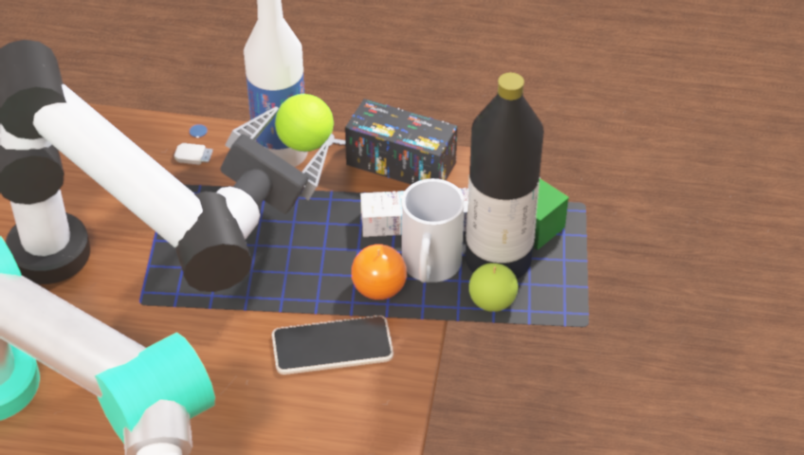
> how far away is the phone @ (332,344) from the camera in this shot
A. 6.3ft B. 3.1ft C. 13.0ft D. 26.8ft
A. 6.3ft
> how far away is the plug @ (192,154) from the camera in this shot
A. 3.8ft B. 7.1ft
B. 7.1ft
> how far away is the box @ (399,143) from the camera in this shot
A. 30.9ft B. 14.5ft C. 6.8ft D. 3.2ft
C. 6.8ft
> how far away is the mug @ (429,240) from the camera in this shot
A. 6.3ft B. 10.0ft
A. 6.3ft
